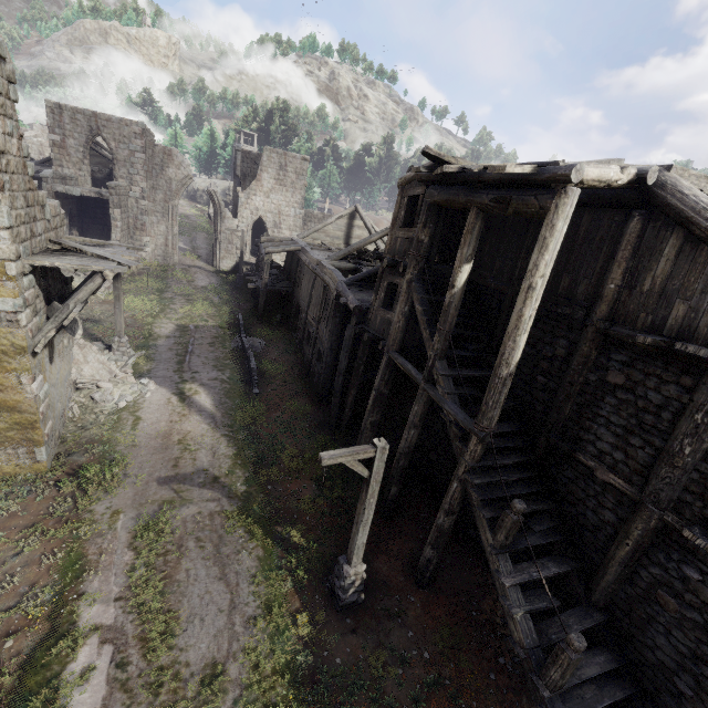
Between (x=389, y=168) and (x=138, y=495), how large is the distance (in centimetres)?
6665

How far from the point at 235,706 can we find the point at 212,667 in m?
0.85

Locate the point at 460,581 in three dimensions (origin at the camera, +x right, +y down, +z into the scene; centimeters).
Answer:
(304, 647, 1007)

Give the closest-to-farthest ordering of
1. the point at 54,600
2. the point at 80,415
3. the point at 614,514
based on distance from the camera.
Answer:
1. the point at 614,514
2. the point at 54,600
3. the point at 80,415

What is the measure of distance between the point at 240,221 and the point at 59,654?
31.5 meters

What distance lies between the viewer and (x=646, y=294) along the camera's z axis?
716cm

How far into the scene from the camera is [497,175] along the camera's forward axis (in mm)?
7680

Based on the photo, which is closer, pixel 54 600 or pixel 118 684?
pixel 118 684

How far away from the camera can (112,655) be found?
7.22 metres

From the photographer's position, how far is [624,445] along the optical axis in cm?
736

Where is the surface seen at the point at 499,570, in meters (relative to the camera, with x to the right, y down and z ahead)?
(3.04, 4.52, 7.41)

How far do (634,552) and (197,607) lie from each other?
31.2 feet

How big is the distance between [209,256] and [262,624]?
34547 millimetres

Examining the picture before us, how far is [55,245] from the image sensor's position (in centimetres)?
1142

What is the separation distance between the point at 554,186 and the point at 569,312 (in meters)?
3.10

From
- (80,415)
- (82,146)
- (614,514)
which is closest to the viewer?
(614,514)

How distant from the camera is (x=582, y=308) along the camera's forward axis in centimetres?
828

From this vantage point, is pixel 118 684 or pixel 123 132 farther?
pixel 123 132

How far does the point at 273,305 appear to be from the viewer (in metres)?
27.8

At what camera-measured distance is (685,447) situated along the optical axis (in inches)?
249

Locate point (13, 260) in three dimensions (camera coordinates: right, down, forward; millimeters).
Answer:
(-8401, -2308, 8742)

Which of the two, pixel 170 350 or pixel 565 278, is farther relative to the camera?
pixel 170 350

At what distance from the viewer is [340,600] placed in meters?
8.84
